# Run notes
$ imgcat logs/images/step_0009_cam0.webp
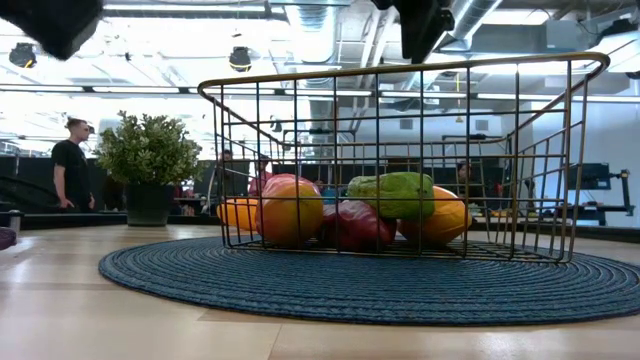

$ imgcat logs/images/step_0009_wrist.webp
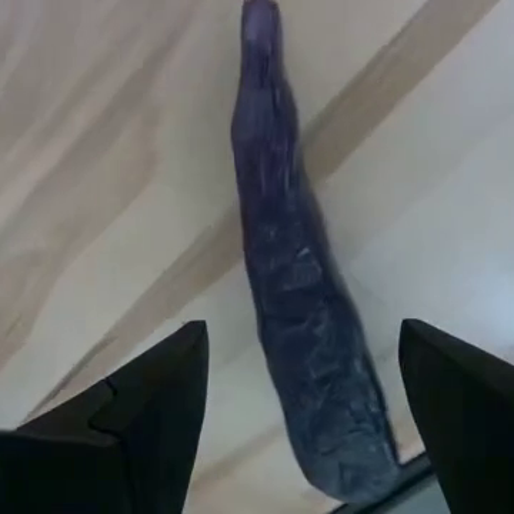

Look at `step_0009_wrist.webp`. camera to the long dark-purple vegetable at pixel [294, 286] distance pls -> Around 13.2 cm.
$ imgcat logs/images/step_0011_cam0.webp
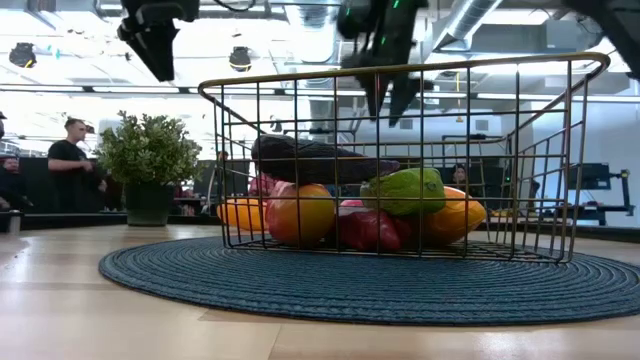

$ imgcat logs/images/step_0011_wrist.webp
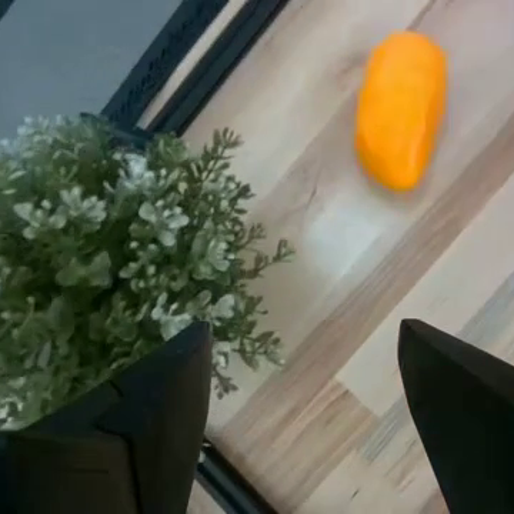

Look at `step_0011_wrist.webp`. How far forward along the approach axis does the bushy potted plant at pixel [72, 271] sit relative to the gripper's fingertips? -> Around 7.2 cm.
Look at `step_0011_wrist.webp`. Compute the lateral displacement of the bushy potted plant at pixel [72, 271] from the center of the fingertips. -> Left: 8.5 cm.
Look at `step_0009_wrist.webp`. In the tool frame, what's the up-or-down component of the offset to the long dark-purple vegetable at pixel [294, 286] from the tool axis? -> Up: 0.4 cm.
